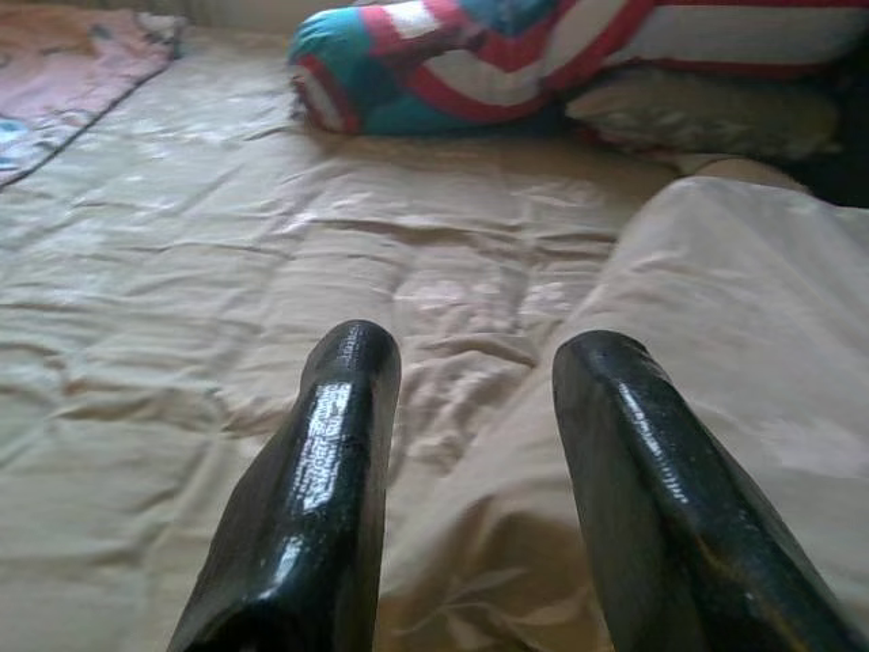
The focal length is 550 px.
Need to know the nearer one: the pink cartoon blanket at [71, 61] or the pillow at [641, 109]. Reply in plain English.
In this photo, of the pink cartoon blanket at [71, 61] and the pillow at [641, 109], the one closer to the camera is the pillow.
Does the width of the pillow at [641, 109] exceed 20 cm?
No.
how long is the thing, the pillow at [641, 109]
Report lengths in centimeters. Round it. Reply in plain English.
Lengthwise, the pillow at [641, 109] comes in at around 41 cm.
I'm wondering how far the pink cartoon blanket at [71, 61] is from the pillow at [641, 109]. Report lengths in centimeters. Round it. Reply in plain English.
In the real scene, the pillow at [641, 109] and the pink cartoon blanket at [71, 61] are separated by 98 cm, point to point.
